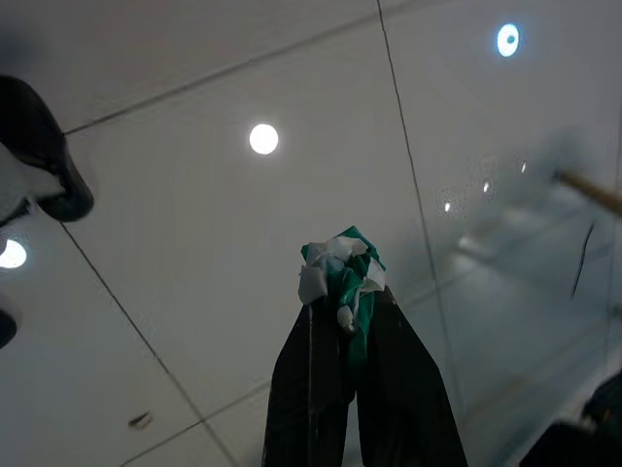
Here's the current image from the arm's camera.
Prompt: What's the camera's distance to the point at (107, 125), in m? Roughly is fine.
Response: roughly 0.57 m

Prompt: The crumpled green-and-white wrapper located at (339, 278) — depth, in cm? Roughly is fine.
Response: roughly 9 cm

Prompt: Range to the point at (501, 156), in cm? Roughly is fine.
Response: roughly 88 cm

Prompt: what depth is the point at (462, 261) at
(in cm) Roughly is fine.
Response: roughly 90 cm

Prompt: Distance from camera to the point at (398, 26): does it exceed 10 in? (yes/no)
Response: yes

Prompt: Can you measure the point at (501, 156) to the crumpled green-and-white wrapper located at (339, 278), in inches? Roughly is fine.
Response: roughly 36 in

